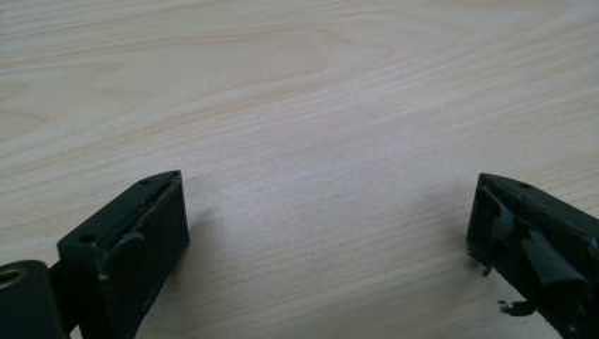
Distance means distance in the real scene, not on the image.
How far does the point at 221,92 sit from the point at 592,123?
154mm

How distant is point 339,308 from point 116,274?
0.064 m

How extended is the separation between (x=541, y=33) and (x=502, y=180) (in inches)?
4.37

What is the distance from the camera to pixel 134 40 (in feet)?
0.476

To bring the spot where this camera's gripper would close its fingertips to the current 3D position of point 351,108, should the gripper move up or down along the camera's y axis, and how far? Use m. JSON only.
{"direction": "up", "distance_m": 0.032}

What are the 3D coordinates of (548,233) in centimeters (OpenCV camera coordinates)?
(5.4, 1.4, 6.6)

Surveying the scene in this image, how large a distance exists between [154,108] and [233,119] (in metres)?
0.034

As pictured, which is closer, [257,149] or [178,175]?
[178,175]

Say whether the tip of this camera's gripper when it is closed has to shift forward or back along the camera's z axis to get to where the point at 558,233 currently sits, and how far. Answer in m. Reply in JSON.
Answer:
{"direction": "back", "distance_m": 0.049}

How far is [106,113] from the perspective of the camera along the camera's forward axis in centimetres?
12.6

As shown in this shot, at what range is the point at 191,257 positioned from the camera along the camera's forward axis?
101mm

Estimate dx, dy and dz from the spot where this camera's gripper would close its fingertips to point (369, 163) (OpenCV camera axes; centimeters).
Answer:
(1.6, -0.9, 0.4)

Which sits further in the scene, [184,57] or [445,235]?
[184,57]

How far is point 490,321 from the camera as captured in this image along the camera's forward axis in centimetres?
9.4

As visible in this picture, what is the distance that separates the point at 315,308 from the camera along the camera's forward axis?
9.5 centimetres

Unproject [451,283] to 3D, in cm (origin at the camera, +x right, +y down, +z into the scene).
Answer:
(5.0, 3.7, 9.8)

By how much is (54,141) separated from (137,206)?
8.0 cm

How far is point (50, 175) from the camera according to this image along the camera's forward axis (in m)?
0.114

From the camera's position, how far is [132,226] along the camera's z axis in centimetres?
6.8

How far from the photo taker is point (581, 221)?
0.209ft

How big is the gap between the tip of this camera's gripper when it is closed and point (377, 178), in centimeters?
1.9

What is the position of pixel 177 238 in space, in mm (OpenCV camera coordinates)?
(-34, 19, 85)

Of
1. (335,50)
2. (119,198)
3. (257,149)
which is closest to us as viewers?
(119,198)

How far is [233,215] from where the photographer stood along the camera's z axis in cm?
10.7

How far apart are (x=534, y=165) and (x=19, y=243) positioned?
186 mm

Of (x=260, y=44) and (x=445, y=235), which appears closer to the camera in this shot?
(x=445, y=235)

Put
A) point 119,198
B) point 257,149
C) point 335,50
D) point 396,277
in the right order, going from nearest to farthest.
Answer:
point 119,198
point 396,277
point 257,149
point 335,50
